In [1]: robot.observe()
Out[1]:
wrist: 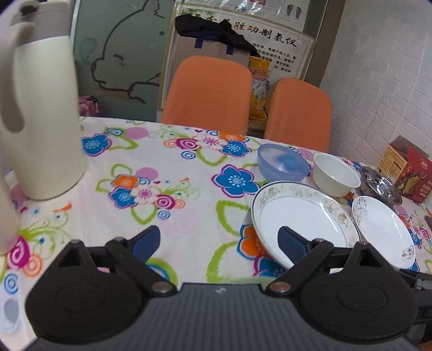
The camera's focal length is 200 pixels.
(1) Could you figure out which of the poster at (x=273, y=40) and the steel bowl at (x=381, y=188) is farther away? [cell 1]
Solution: the poster
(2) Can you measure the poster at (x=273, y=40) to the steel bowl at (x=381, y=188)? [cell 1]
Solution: 114.5 cm
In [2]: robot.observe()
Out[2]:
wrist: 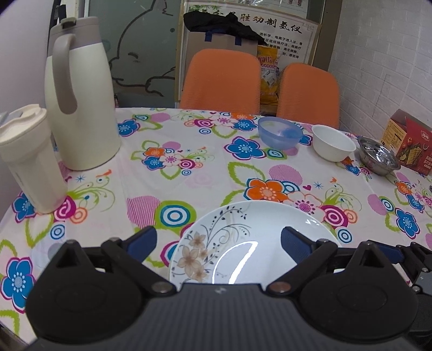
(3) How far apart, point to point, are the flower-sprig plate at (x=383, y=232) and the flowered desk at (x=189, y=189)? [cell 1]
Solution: 39.3 cm
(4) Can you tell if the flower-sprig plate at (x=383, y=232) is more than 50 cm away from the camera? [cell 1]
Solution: no
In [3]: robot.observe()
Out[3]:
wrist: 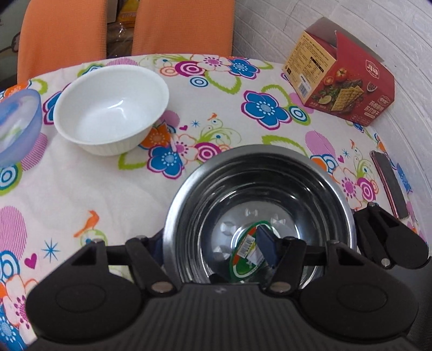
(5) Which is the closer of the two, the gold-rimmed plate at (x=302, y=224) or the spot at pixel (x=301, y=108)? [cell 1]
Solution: the gold-rimmed plate at (x=302, y=224)
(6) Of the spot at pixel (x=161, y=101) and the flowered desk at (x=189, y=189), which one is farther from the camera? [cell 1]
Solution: the spot at pixel (x=161, y=101)
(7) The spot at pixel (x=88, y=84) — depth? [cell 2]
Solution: 22.2 cm
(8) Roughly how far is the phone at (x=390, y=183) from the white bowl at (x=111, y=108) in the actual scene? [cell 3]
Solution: 49.6 cm
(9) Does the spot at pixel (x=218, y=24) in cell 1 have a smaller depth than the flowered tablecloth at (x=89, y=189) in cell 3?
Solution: no
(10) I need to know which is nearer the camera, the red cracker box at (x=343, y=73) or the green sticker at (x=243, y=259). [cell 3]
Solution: the green sticker
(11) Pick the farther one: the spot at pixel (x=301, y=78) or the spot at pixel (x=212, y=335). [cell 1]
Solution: the spot at pixel (x=301, y=78)
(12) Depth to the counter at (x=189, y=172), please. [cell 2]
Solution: 32.6 cm
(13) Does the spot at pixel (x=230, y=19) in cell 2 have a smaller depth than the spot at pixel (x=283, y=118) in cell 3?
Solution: no
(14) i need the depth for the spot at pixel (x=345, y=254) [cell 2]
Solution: 8.2 cm
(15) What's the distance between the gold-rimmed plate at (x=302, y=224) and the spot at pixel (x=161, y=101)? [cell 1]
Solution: 127.4 cm
